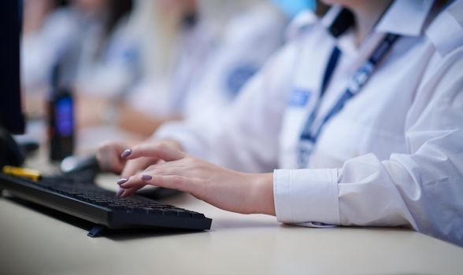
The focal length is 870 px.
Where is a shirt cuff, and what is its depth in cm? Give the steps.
Location: (306, 196)
Edges: (273, 189), (338, 202)
Size in the image = √((338 − 273)² + (202 − 189)²) = 66 px
True size ≈ 7.7 cm
Depth = focal length × true size / size in the image = 870 × 7.7 / 66 = 101.5 cm
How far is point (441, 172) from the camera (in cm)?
101.8
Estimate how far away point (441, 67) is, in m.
1.096
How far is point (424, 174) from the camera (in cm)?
101.7
